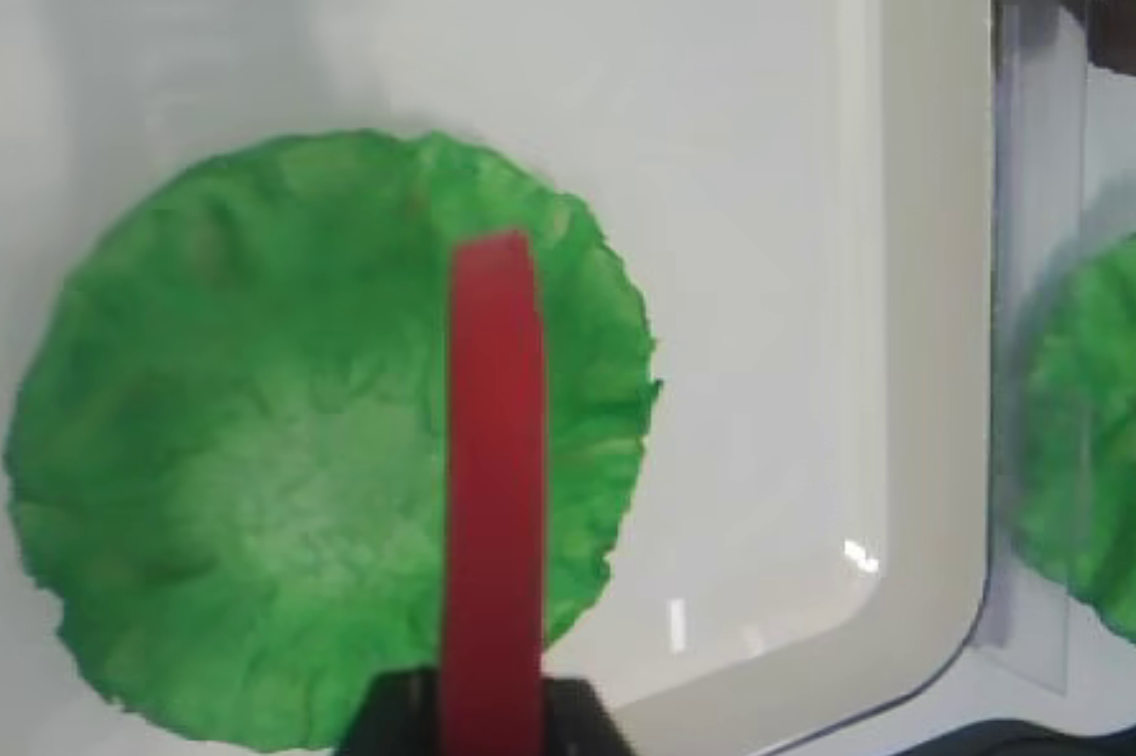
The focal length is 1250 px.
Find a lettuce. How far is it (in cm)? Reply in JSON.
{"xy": [271, 471], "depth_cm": 22.7}
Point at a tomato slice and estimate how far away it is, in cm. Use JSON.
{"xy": [493, 496], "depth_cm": 9.9}
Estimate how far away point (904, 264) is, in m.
0.287
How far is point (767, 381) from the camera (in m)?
0.288
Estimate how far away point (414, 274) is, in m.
0.226
